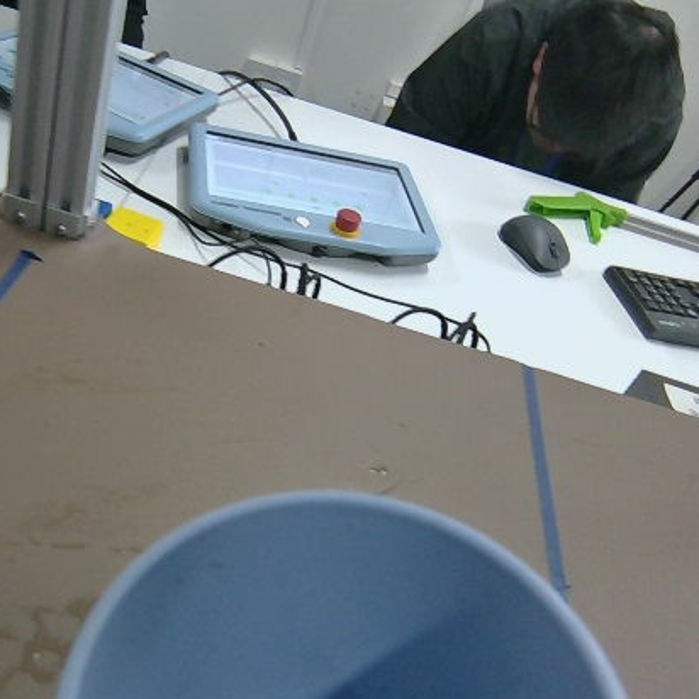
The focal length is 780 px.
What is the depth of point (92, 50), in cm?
50.7
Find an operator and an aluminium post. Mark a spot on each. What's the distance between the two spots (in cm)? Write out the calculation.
Operator: pixel (553, 77), depth: about 122.4 cm
Aluminium post: pixel (61, 102), depth: about 53.1 cm
Gap in the image plane: about 66.9 cm
Depth gap = 122.4 - 53.1 = 69.3 cm
Total distance = sqrt(gap in the image plane^2 + depth gap^2) = sqrt(66.9^2 + 69.3^2) = 96.3 cm
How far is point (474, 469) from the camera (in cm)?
53.3
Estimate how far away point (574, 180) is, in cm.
132.4
